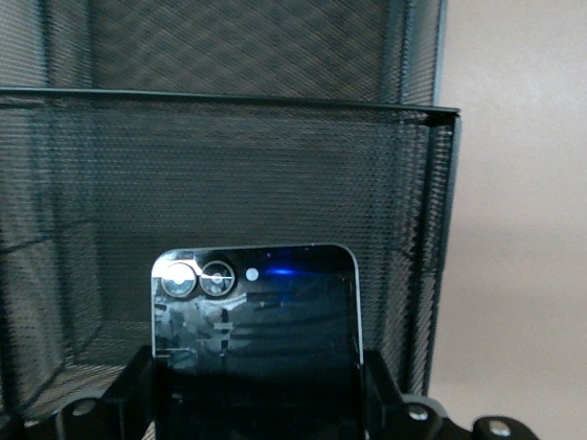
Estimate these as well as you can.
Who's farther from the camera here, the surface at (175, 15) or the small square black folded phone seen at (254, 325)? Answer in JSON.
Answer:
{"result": "surface at (175, 15)"}
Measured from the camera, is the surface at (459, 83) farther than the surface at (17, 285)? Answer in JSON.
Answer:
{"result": true}
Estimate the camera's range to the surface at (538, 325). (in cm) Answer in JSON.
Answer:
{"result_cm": 38.7}
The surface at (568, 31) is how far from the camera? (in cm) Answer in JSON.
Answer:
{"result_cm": 33.4}
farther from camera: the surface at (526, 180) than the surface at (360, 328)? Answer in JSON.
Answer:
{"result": true}
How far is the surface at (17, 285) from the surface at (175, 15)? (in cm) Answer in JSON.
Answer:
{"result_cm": 22.7}
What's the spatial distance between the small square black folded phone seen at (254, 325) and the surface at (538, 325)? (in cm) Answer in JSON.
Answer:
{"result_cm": 35.3}
